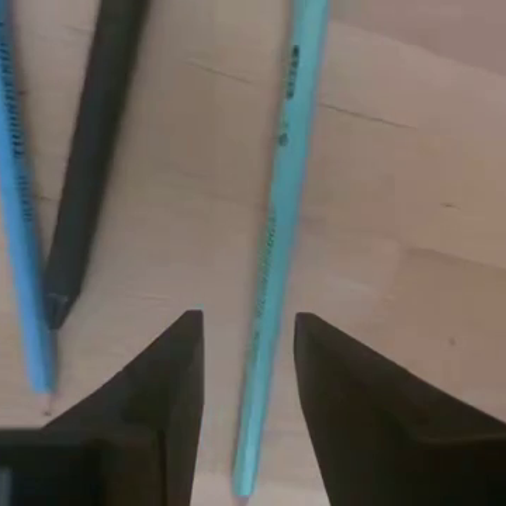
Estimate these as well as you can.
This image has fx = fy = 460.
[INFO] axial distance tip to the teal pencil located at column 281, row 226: 1.9 cm.
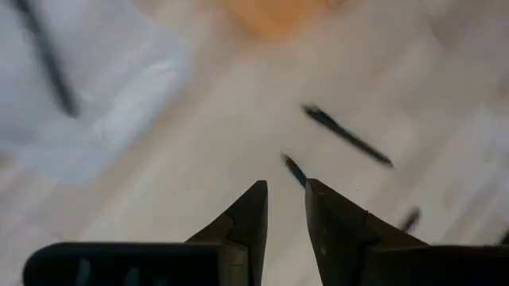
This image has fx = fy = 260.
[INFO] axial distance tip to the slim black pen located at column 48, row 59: 15.8 cm.
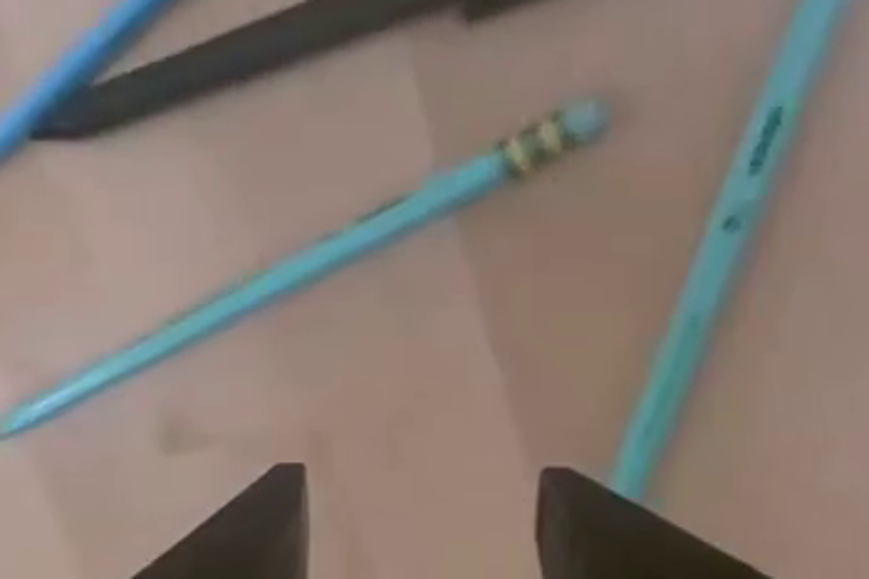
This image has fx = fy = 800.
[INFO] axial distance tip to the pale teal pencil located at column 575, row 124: 6.5 cm.
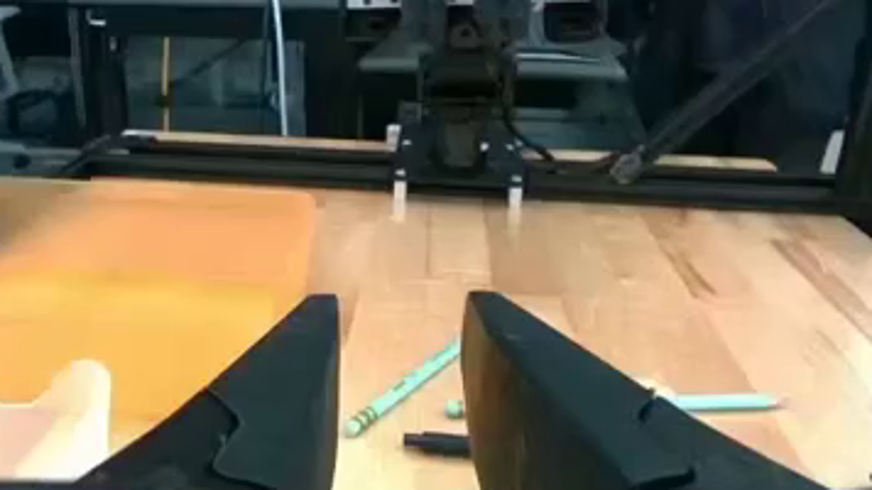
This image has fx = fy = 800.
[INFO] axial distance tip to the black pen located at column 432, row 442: 23.2 cm.
